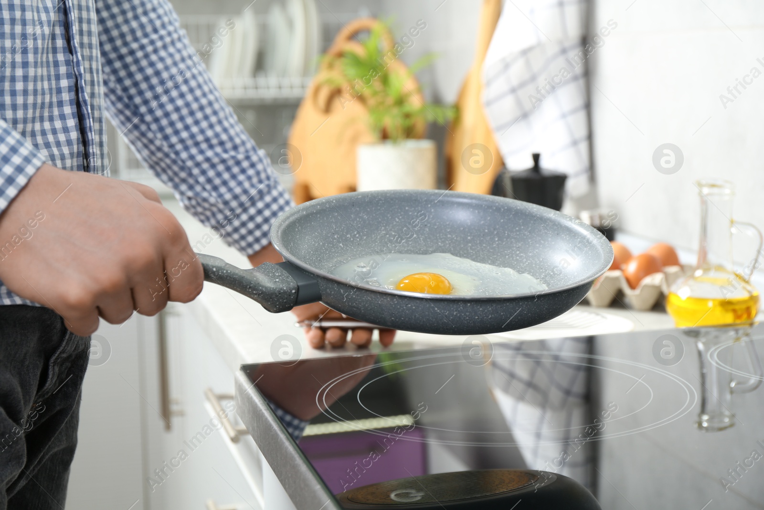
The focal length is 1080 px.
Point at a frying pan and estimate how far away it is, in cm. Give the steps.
Position in the image: (422, 233)
Endpoints: (202, 260), (611, 257)
Span in the image = sqrt((611 - 202)**2 + (260 - 257)**2) = 409 px
True span ~ 31.3 cm
Distance from the camera = focal length * true span / span in the image = 1080 * 31.3 / 409 = 82.7 cm
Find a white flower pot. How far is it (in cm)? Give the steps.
Position in the image: (397, 165)
Endpoints: (356, 168), (436, 164)
Span in the image = sqrt((436 - 356)**2 + (168 - 164)**2) = 80 px
True span ~ 12.8 cm
Distance from the camera = focal length * true span / span in the image = 1080 * 12.8 / 80 = 172.8 cm
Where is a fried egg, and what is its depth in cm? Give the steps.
Position in the image: (435, 275)
Endpoints: (332, 270), (546, 285)
Span in the image = sqrt((546 - 332)**2 + (285 - 270)**2) = 215 px
True span ~ 16.3 cm
Distance from the camera = focal length * true span / span in the image = 1080 * 16.3 / 215 = 81.9 cm
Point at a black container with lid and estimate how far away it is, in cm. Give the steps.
Position in the image: (538, 185)
Endpoints: (500, 173), (564, 193)
Span in the image = sqrt((564 - 500)**2 + (193 - 173)**2) = 67 px
True span ~ 8.1 cm
Distance from the camera = focal length * true span / span in the image = 1080 * 8.1 / 67 = 130.6 cm
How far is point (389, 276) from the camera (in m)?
0.819
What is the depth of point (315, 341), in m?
1.033
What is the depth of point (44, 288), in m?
0.697
